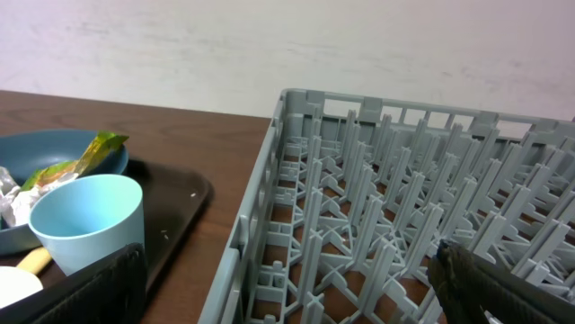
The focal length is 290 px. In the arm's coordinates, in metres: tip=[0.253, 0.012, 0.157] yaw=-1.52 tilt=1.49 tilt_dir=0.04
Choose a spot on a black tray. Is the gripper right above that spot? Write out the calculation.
Black tray: at (176, 189)
Where the gripper would land: below the picture
Error right in the picture ≈ -0.135 m
Error up in the picture ≈ 0.253 m
Picture right, in the arm's axes = (cos(yaw), sin(yaw)) = (cos(-1.52), sin(-1.52)) = (0.051, -0.999)
Picture up, in the arm's axes = (-sin(yaw), cos(yaw)) = (0.999, 0.051)
Move = error right × picture right + error up × picture up = -0.135 × (0.051, -0.999) + 0.253 × (0.999, 0.051) = (0.246, 0.148) m
New position = tip + move = (0.253, 0.012) + (0.246, 0.148) = (0.499, 0.160) m
Length of the move = √(0.246² + 0.148²) = 0.287 m
Lined up (within 0.02 m)? 0.287 ≥ 0.02, so no
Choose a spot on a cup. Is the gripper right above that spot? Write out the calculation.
Cup: at (86, 217)
Where the gripper would land: below the picture
Error right in the picture ≈ -0.170 m
Error up in the picture ≈ 0.132 m
Picture right, in the arm's axes = (cos(yaw), sin(yaw)) = (cos(-1.52), sin(-1.52)) = (0.051, -0.999)
Picture up, in the arm's axes = (-sin(yaw), cos(yaw)) = (0.999, 0.051)
Move = error right × picture right + error up × picture up = -0.170 × (0.051, -0.999) + 0.132 × (0.999, 0.051) = (0.123, 0.177) m
New position = tip + move = (0.253, 0.012) + (0.123, 0.177) = (0.376, 0.189) m
Length of the move = √(0.123² + 0.177²) = 0.216 m
Lined up (within 0.02 m)? 0.216 ≥ 0.02, so no
